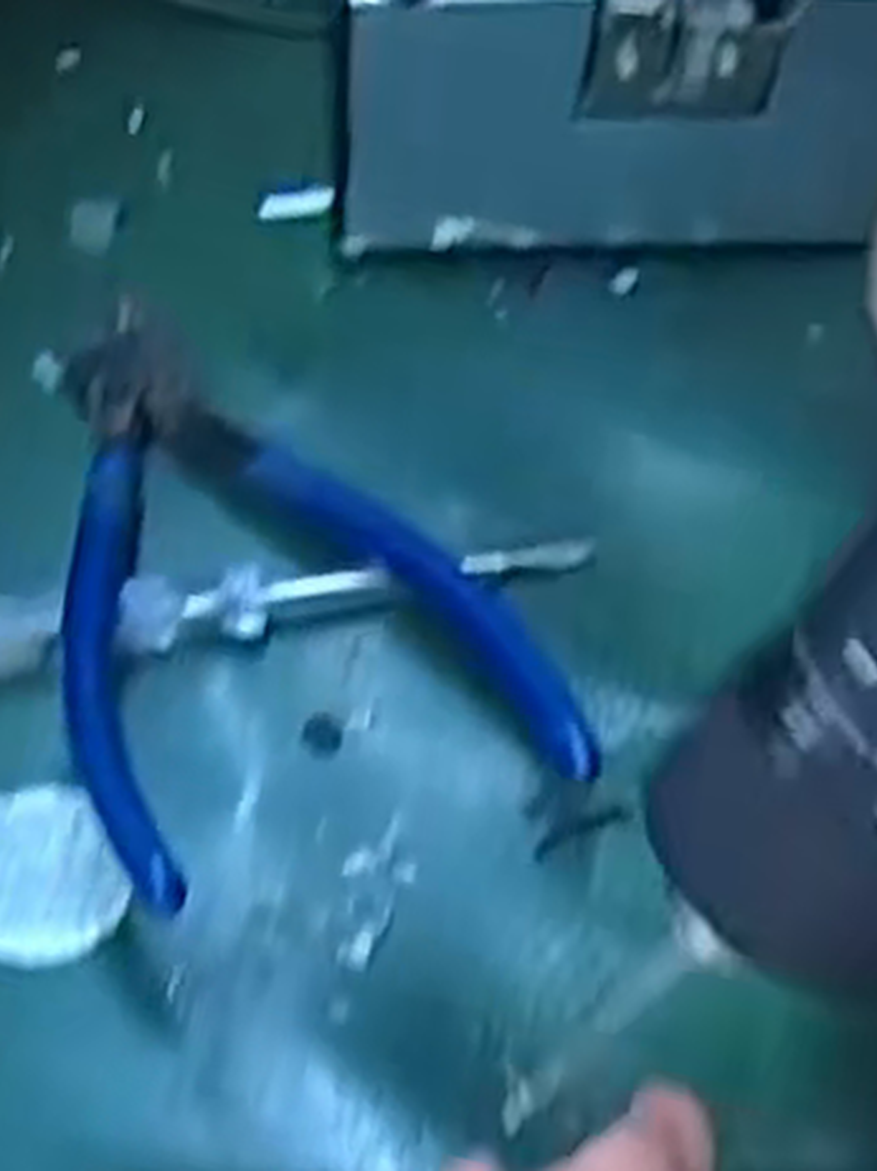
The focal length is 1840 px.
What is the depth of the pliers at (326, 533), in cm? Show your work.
Edges: (41, 356), (596, 776)
True size across the view: about 13.9 cm
Apparent size = sqrt((596 - 41)^2 + (776 - 356)^2) = 696 px
Depth = focal length * true size / apparent size = 1840 * 13.9 / 696 = 36.7 cm
